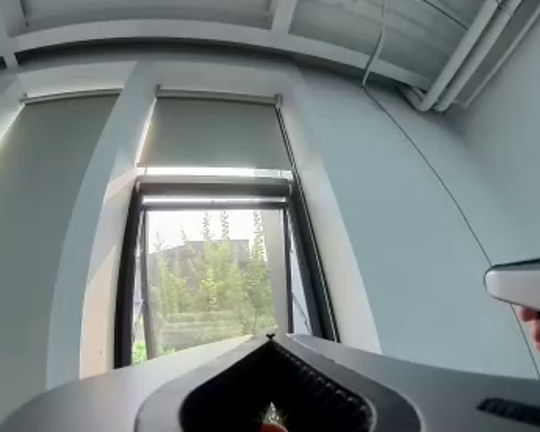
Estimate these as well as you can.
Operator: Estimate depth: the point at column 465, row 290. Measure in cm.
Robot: 74.8 cm
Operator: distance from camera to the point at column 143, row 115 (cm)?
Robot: 102.7 cm
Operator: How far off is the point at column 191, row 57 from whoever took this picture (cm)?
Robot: 119.1 cm
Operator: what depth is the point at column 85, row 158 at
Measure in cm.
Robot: 91.8 cm
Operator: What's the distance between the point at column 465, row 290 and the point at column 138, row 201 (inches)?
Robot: 54.9 in
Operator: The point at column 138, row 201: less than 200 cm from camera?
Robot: yes
